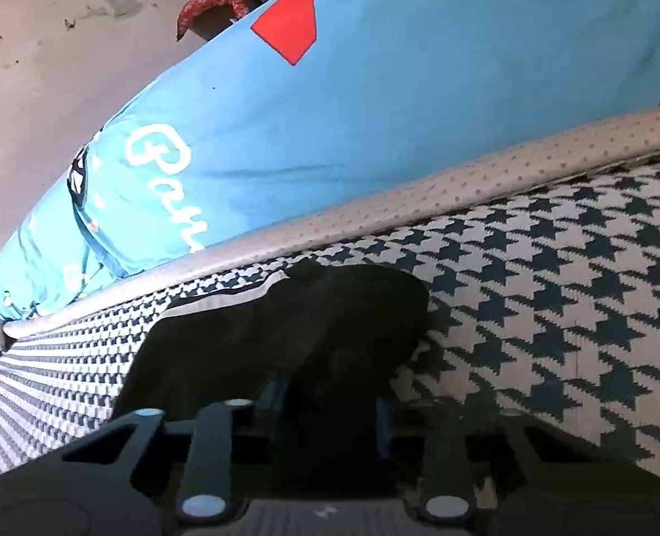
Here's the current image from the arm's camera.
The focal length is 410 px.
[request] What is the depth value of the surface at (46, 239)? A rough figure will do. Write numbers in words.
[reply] Fifty-one centimetres.
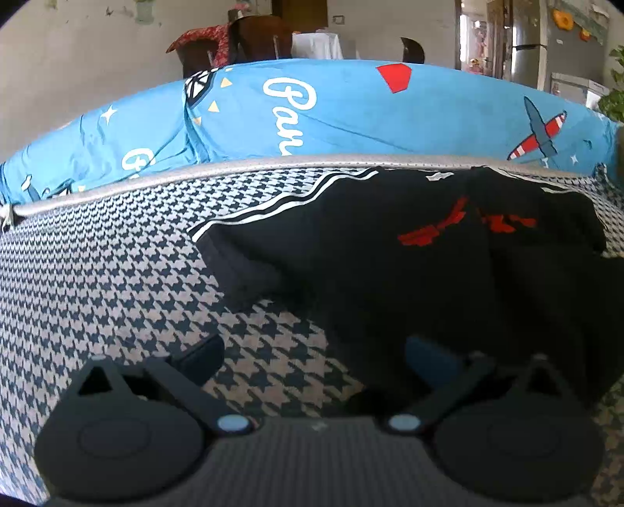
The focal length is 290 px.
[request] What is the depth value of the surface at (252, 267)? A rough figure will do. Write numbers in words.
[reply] Twenty-five centimetres.
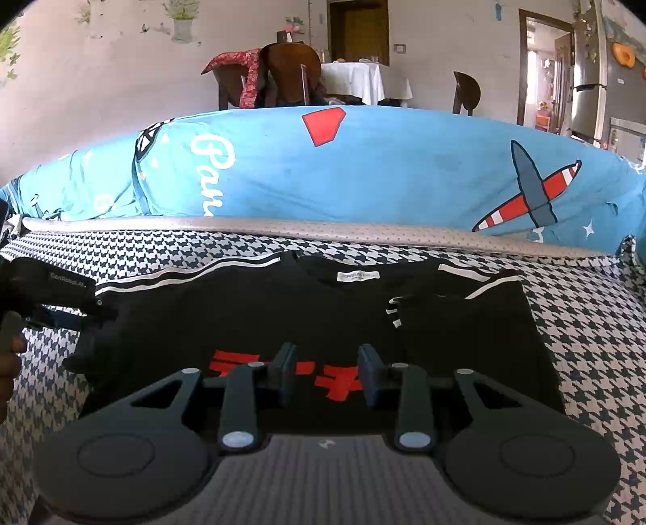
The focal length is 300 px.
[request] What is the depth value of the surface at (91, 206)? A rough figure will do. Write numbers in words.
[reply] Forty-nine centimetres.
